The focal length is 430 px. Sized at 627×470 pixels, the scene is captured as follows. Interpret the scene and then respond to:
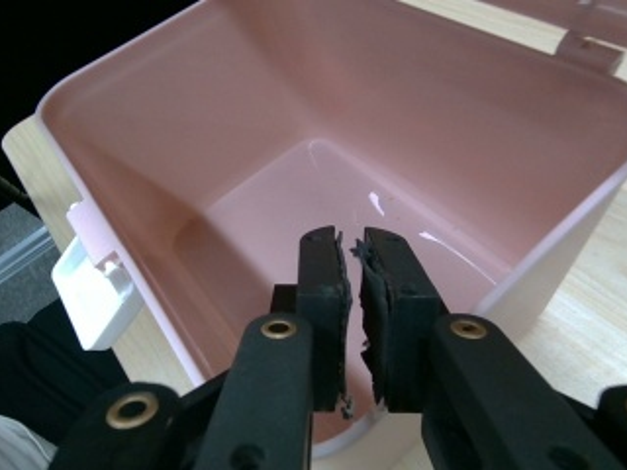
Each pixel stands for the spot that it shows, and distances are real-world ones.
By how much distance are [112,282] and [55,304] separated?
1.028ft

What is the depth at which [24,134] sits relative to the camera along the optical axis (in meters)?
0.417

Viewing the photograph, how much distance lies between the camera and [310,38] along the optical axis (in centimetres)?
26.0

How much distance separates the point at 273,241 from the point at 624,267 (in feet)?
0.666

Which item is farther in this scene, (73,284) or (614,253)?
(614,253)

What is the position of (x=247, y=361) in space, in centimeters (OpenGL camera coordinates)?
(-1.0, -1.9, -6.3)

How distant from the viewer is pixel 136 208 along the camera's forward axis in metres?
0.267

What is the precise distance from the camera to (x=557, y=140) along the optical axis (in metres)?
0.167

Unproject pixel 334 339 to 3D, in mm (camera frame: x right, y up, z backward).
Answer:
(4, -20, -79)

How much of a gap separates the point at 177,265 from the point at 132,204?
52mm

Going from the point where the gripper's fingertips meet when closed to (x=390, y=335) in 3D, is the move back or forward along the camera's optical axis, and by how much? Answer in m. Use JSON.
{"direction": "back", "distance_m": 0.034}

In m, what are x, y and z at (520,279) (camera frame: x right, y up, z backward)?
(0.045, -0.010, -0.092)

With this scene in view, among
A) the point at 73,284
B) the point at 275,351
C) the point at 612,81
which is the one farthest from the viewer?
the point at 73,284

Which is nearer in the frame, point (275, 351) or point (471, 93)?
point (275, 351)

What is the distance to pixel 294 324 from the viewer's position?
7.3 cm

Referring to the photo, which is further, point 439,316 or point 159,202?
point 159,202

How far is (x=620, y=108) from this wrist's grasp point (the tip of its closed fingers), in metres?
0.108

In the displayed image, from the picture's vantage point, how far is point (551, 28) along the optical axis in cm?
35.4

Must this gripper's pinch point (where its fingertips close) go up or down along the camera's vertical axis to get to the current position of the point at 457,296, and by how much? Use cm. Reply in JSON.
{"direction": "down", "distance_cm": 2.6}

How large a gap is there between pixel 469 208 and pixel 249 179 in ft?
0.525

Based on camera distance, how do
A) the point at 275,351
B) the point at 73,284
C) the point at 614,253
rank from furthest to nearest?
the point at 614,253 → the point at 73,284 → the point at 275,351

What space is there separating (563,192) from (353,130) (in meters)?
0.156

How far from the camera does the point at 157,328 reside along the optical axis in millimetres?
264

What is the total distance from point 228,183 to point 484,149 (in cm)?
18.1

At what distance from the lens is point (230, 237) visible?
294 mm

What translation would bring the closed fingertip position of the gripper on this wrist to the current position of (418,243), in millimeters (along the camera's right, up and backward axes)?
(56, 3, -149)

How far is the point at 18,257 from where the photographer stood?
118.8cm
